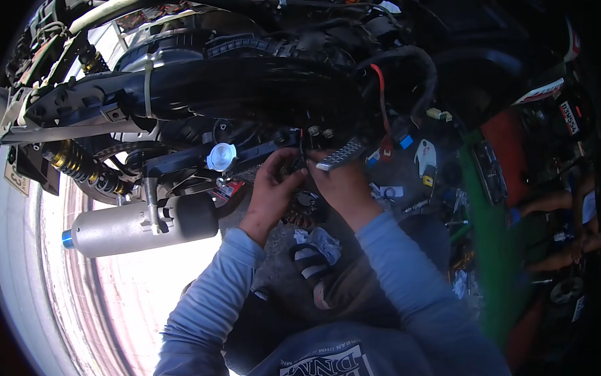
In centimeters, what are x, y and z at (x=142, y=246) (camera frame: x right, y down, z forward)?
(-33.1, 12.4, 32.5)

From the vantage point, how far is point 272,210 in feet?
1.03

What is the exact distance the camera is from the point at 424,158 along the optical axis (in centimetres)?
77.6

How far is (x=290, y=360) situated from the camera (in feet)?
0.68

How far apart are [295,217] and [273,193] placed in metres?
0.12

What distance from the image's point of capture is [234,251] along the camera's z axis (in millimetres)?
282

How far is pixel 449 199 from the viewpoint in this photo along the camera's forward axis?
2.449ft

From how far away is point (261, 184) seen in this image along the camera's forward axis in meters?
0.32

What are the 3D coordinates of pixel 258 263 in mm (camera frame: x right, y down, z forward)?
(-67, 122, 311)

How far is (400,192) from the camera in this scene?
759mm

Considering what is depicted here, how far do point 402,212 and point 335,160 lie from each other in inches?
25.46

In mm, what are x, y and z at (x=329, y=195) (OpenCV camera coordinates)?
(47, 12, 327)

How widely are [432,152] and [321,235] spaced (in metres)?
0.62

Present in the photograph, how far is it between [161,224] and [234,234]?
0.18 m

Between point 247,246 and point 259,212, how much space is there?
2.17 inches

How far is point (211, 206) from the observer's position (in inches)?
16.77

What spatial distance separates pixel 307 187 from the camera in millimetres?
395
